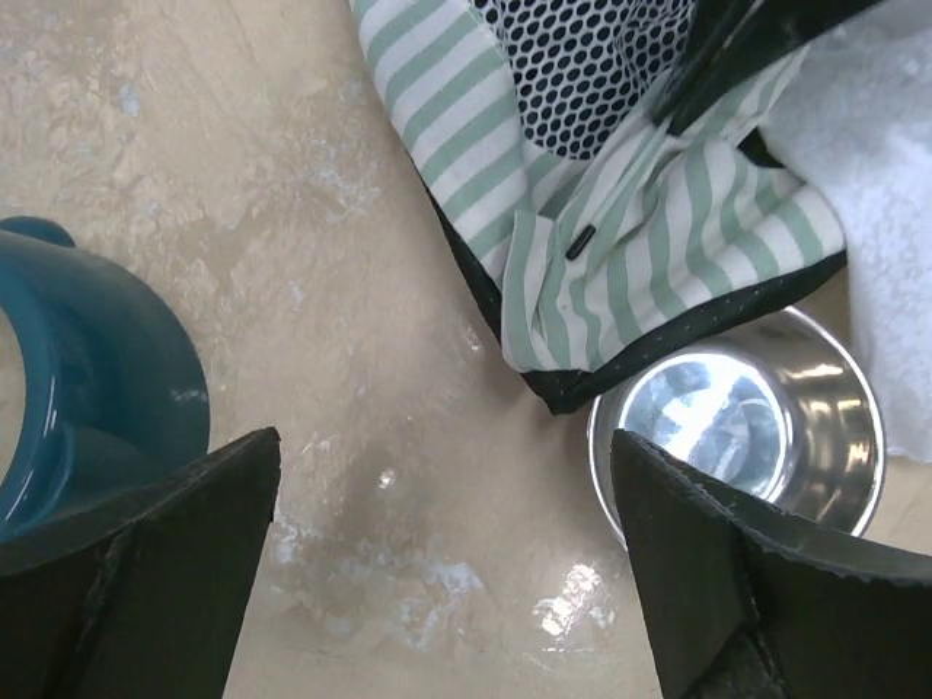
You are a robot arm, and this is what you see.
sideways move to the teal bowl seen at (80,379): 11.3 cm to the left
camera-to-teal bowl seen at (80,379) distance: 17.2 cm
